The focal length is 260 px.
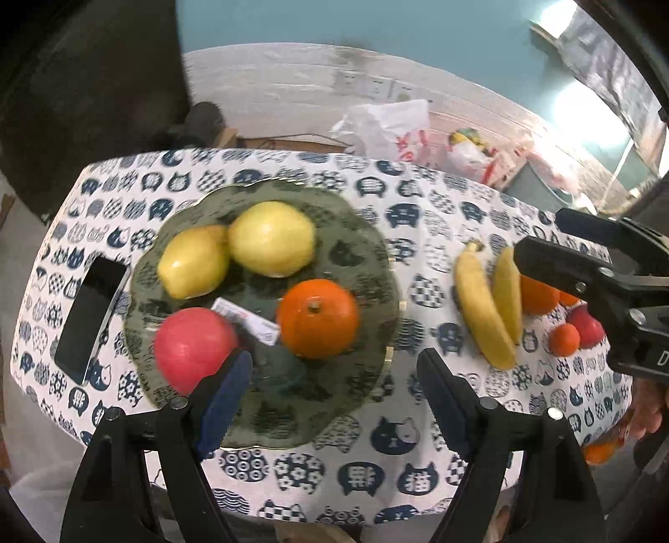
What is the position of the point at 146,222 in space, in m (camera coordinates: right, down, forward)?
(-0.244, -0.078, 0.266)

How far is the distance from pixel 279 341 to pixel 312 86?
766 mm

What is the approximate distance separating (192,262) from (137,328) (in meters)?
0.089

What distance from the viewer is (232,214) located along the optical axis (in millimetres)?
261

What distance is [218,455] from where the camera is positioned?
6.46 inches

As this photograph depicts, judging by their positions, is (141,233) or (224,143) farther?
(224,143)

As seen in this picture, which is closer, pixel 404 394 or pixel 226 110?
pixel 404 394

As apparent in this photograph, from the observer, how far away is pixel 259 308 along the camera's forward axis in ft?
0.791

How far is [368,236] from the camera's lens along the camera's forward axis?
0.223 m

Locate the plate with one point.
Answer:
(368, 251)

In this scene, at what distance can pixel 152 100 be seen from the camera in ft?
1.455

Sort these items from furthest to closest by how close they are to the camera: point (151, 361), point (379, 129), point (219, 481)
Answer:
point (379, 129), point (151, 361), point (219, 481)

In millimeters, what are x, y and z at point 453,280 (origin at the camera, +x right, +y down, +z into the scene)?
(128, -2, 252)

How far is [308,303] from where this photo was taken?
18.4cm

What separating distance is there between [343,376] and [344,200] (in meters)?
0.160

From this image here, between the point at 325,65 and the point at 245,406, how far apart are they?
2.705ft

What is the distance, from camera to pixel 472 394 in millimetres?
74

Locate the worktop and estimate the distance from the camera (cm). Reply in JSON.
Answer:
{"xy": [417, 458], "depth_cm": 17.1}

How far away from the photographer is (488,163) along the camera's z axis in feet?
1.852
